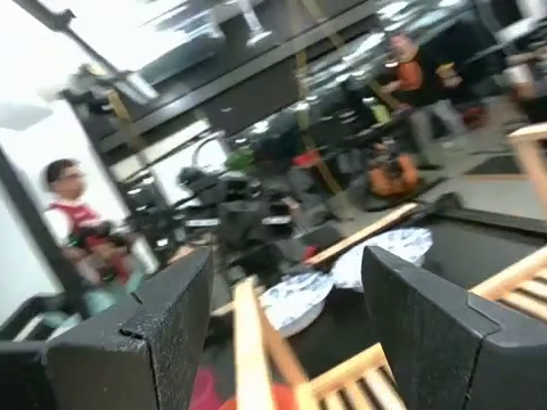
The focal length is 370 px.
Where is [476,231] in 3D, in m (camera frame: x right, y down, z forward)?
(0.356, 0.047, 0.659)

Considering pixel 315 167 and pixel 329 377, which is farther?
pixel 315 167

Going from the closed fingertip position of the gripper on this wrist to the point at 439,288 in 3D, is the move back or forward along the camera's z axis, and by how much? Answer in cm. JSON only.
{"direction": "back", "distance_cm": 3.0}

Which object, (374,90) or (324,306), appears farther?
(374,90)

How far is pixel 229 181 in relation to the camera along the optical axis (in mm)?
631

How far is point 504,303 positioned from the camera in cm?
44.0

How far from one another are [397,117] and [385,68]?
58.7 cm

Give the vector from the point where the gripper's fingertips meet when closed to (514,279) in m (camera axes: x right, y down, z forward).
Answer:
(0.280, 0.070, 0.339)

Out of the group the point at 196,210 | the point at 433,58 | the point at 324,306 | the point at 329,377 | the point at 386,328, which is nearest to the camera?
the point at 386,328

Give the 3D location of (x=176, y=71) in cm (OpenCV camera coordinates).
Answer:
(-114.5, -157.0, 432.6)

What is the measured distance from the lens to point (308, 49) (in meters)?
4.387

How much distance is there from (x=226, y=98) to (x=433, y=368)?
4533mm

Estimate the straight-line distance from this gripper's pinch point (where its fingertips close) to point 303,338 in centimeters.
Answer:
53.9

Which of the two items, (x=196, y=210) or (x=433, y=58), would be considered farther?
(x=433, y=58)

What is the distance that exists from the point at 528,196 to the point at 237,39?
3.364 m

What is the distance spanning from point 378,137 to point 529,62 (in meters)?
1.559

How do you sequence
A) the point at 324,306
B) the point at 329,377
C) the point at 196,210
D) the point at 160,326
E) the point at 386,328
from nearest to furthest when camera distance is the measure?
1. the point at 160,326
2. the point at 386,328
3. the point at 329,377
4. the point at 196,210
5. the point at 324,306

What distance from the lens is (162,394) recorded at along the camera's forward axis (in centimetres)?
6.6

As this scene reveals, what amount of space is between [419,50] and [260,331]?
4732 millimetres

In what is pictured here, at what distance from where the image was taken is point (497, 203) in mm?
3046

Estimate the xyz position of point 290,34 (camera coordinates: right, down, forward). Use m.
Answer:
(0.190, -2.003, 4.376)

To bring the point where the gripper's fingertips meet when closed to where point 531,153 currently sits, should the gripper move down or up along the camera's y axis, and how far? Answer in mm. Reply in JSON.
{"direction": "up", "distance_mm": 80}

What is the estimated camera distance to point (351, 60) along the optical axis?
439.0 cm

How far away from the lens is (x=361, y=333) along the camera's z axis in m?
0.543

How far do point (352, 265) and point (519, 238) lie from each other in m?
0.275

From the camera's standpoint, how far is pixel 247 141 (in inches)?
172.90

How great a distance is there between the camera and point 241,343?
295 millimetres
